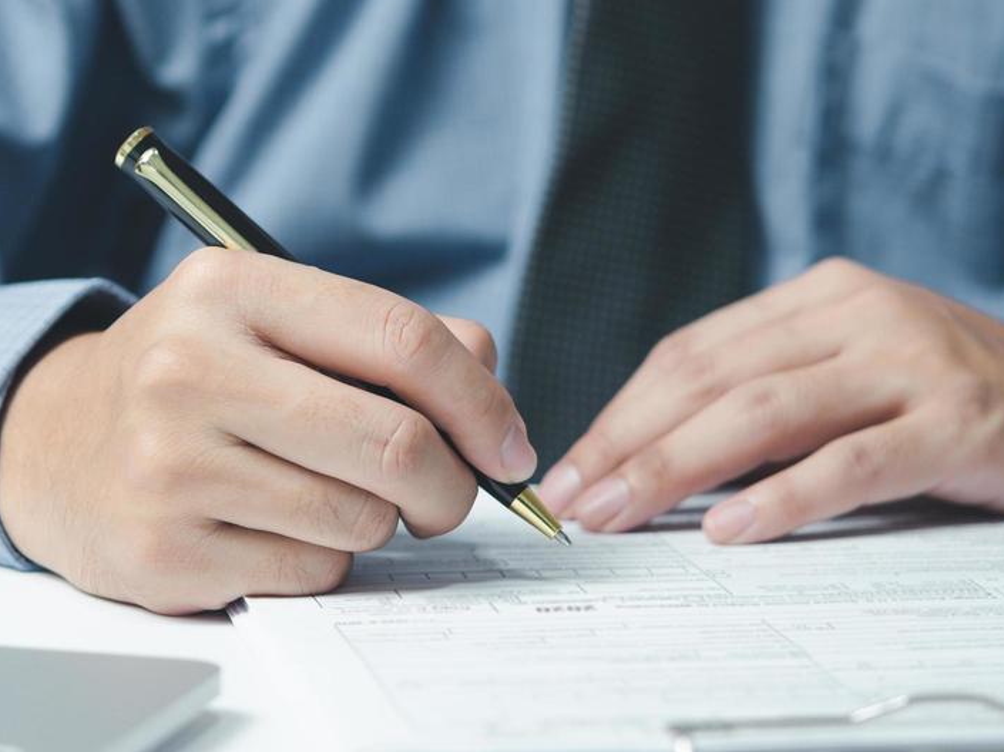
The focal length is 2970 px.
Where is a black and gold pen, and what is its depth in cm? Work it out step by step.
Position in the image: (249, 235)
Endpoints: (127, 140), (567, 541)
Apparent span = √((567 − 127)² + (541 − 140)²) = 595 px
Actual span ≈ 14.1 cm
Distance from the camera = focal length × actual span / apparent span = 2970 × 14.1 / 595 = 70.4 cm
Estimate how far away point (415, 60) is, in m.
1.00
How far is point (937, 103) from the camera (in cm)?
98.6
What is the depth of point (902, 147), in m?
0.99
